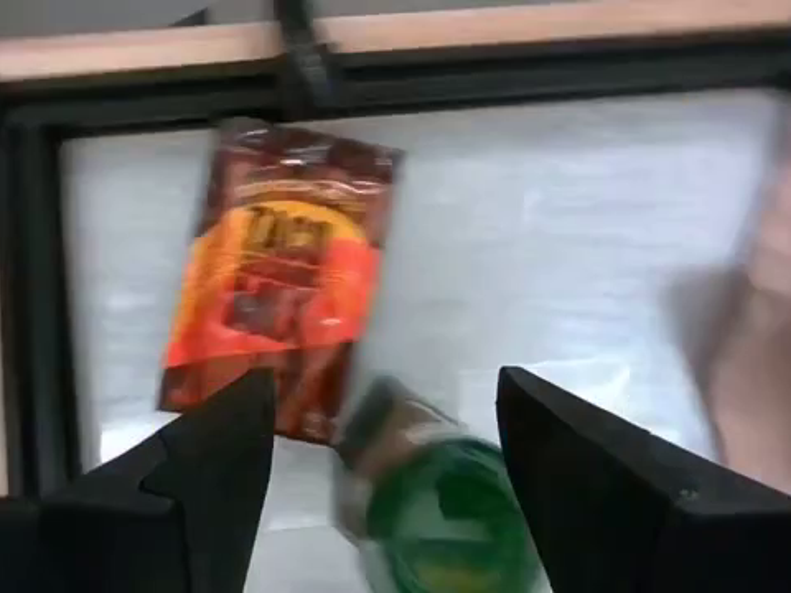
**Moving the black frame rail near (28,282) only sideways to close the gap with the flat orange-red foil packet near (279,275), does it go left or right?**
right

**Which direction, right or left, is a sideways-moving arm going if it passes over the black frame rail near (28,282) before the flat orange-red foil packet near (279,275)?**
right

